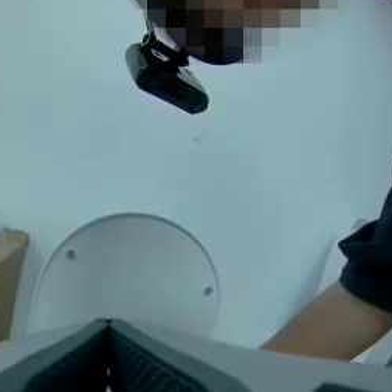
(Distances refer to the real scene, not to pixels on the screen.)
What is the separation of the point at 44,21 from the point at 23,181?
47.5 cm

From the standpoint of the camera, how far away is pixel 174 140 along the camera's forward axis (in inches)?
24.71

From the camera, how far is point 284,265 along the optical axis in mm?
796

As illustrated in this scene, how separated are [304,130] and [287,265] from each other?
43.5cm

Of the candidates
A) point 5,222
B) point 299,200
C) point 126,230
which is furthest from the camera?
point 299,200

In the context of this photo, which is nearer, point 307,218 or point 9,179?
point 9,179

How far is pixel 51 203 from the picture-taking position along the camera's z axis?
0.509 meters

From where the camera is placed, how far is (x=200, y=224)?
66.8cm

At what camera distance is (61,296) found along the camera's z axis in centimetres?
33.0

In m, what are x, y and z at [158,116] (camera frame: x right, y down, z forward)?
(-0.089, -0.210, 0.609)

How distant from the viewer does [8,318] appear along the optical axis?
431 millimetres

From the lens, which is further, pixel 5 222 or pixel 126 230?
pixel 5 222

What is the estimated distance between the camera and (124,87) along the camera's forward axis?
0.571 m

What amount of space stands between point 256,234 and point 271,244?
7.0 centimetres

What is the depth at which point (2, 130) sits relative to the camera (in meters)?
0.448

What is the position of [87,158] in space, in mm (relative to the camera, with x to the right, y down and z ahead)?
(-265, -98, 541)

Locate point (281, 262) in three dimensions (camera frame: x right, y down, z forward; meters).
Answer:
(0.284, 0.210, 0.790)

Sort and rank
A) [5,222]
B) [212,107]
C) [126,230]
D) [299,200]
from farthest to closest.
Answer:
[299,200]
[212,107]
[5,222]
[126,230]

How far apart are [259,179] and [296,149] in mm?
176

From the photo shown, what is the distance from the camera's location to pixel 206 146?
2.179 feet

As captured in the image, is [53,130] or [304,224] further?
[304,224]

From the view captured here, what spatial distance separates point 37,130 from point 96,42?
297 mm

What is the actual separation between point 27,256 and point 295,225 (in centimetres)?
81.8
